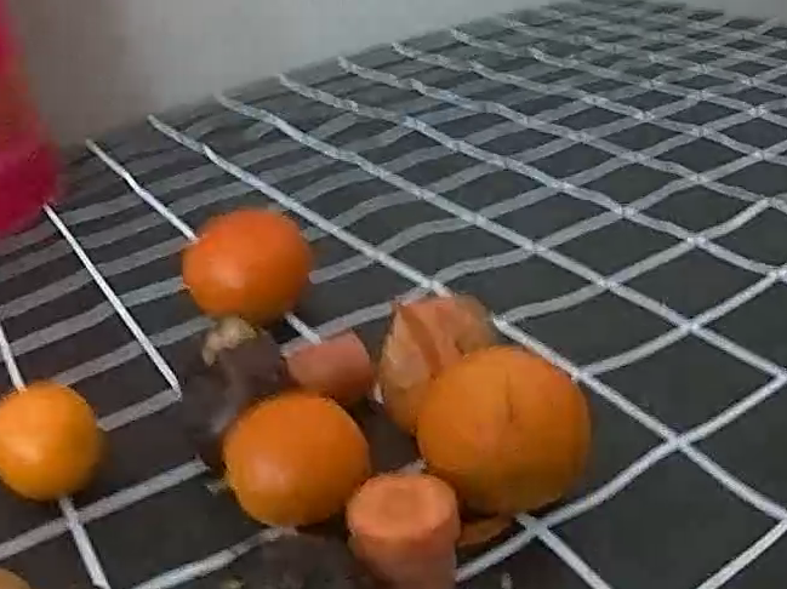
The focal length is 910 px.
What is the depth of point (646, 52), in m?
0.513
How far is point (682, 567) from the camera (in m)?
0.177
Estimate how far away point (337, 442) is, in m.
0.202
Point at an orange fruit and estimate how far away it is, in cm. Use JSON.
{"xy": [39, 436], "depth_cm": 22.6}
